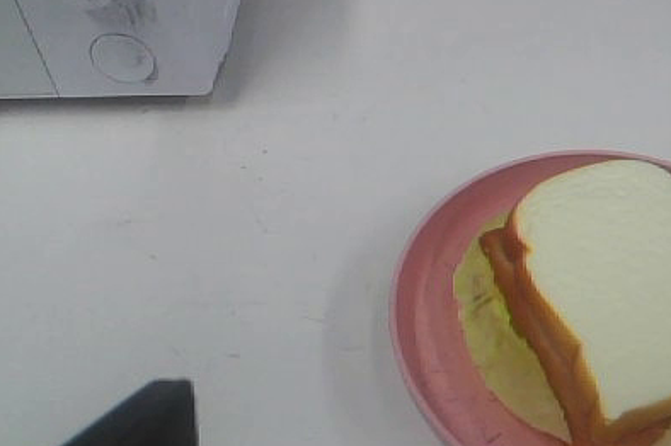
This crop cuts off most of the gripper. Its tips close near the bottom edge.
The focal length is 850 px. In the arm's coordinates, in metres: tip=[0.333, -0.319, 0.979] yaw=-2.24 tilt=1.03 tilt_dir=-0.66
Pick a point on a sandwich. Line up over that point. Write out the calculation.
Sandwich: at (646, 303)
Where the gripper would land: below the picture
Offset right in the picture ≈ 0.089 m
Offset up in the picture ≈ 0.151 m
Picture right, in the arm's axes = (cos(yaw), sin(yaw)) = (cos(-2.24), sin(-2.24)) = (-0.620, -0.784)
Picture up, in the arm's axes = (-sin(yaw), cos(yaw)) = (0.784, -0.620)
Move = offset right × picture right + offset up × picture up = 0.089 × (-0.620, -0.784) + 0.151 × (0.784, -0.620) = (0.063, -0.163) m
Target = tip + move = (0.333, -0.319) + (0.063, -0.163) = (0.396, -0.482) m
Distance to move = √(0.063² + (-0.163)²) = 0.175 m
Lined up before the move (within 0.02 m)? 0.175 ≥ 0.02, so no
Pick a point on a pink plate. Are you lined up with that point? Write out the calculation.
Pink plate: at (426, 336)
Where the gripper would land: below the picture
Offset right in the picture ≈ -0.009 m
Offset up in the picture ≈ 0.160 m
Picture right, in the arm's axes = (cos(yaw), sin(yaw)) = (cos(-2.24), sin(-2.24)) = (-0.620, -0.784)
Picture up, in the arm's axes = (-sin(yaw), cos(yaw)) = (0.784, -0.620)
Move = offset right × picture right + offset up × picture up = -0.009 × (-0.620, -0.784) + 0.160 × (0.784, -0.620) = (0.131, -0.092) m
Target = tip + move = (0.333, -0.319) + (0.131, -0.092) = (0.464, -0.411) m
Distance to move = √(0.131² + (-0.092)²) = 0.160 m
Lined up (within 0.02 m)? 0.160 ≥ 0.02, so no
